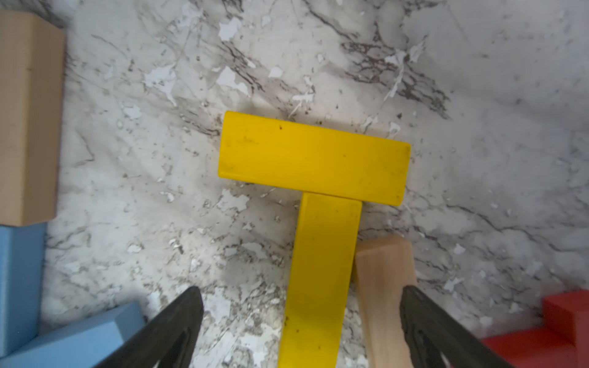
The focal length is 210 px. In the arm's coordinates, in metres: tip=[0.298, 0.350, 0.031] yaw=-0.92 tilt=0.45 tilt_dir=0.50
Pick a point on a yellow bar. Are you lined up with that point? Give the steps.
Yellow bar: at (322, 255)
Spot straight below the gripper: (296, 291)
Error right in the image ≈ 0.014 m
Error up in the image ≈ 0.016 m
Image right, in the arm's axes = (cos(yaw), sin(yaw)) = (cos(-0.92), sin(-0.92)) = (0.606, -0.796)
Image up, in the arm's axes = (-sin(yaw), cos(yaw)) = (0.796, 0.606)
Move = error right × image right + error up × image up = 0.014 × (0.606, -0.796) + 0.016 × (0.796, 0.606) = (0.021, -0.001) m
Goal = tip + move = (0.298, 0.350) + (0.021, -0.001) = (0.319, 0.349) m
Length of the move = √(0.021² + (-0.001)²) = 0.021 m
Lined up (within 0.02 m)? 0.021 ≥ 0.02, so no
